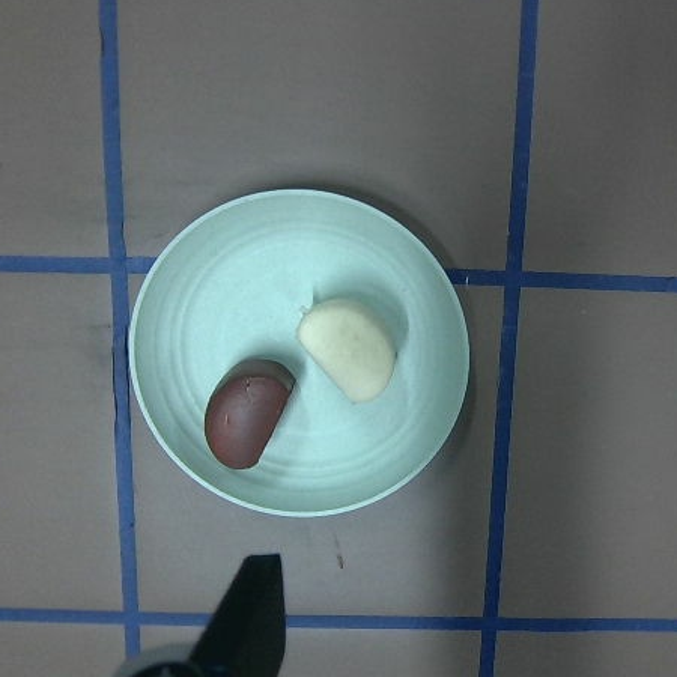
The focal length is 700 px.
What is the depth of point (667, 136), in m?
0.42
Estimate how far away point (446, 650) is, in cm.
48.2
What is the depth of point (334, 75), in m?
0.41
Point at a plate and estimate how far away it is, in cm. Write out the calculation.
Location: (227, 292)
Endpoints: (130, 352), (468, 352)
Span in the image = 468 − 130 = 338 px
Physical span ≈ 20.0 cm
Distance = focal length × physical span ÷ span in the image = 700 × 20.0 ÷ 338 = 41.4 cm
